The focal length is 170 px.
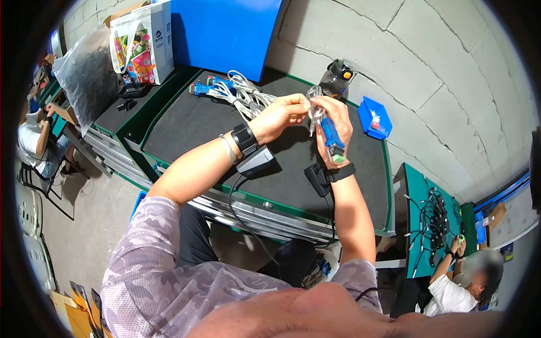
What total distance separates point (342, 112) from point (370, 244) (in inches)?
11.16

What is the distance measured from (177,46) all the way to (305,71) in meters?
0.471

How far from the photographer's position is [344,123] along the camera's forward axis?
0.286 m

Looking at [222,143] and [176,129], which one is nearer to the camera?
[222,143]

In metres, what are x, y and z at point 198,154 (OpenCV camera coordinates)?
(-0.142, -0.028, 0.278)

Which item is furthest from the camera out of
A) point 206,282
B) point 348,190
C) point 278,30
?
point 278,30

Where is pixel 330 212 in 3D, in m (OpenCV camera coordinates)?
(0.115, 0.094, 0.372)

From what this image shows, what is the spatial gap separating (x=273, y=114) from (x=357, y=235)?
0.292m

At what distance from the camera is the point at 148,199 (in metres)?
0.231

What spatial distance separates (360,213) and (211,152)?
1.022 ft

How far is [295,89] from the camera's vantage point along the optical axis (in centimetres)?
54.6

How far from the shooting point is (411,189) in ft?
2.273

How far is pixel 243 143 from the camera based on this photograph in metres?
0.299

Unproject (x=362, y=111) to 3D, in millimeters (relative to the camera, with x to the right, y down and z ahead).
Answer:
(302, -215, 556)

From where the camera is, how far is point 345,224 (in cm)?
32.8

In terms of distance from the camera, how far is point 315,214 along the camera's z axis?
1.224 ft

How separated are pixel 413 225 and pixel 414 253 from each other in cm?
13.7

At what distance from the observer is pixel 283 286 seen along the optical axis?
11.87 inches

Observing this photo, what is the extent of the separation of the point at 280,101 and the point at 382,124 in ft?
1.478

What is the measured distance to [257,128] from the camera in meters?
0.301

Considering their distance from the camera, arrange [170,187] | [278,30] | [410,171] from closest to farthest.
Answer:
[170,187], [278,30], [410,171]

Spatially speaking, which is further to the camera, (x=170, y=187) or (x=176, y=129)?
(x=176, y=129)

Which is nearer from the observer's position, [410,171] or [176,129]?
[176,129]
